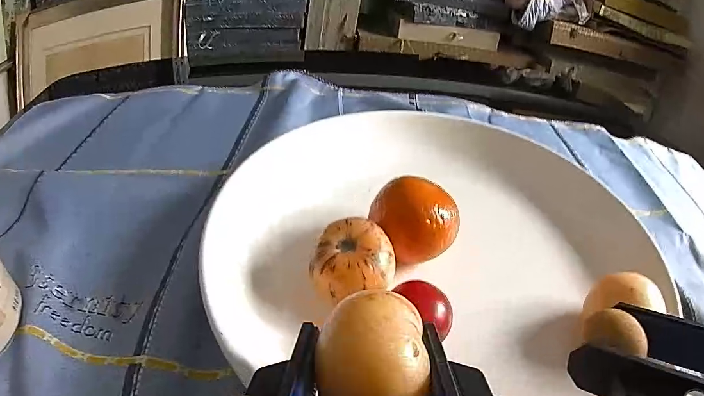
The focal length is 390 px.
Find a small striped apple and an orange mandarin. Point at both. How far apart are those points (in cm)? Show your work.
Small striped apple: at (352, 257), depth ≈ 17.0 cm
Orange mandarin: at (414, 218), depth ≈ 18.7 cm
Offset across the image ≈ 3.4 cm
Depth offset = 18.7 − 17.0 = 1.7 cm
Straight-line distance = √(offset across the image² + depth offset²) = √(3.4² + 1.7²) = 3.8 cm
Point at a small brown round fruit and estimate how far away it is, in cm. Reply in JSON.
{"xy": [615, 330], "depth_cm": 12.1}
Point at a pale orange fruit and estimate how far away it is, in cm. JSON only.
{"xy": [624, 289], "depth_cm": 16.2}
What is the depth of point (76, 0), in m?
0.822
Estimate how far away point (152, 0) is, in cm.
87.7
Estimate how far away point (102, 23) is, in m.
0.865
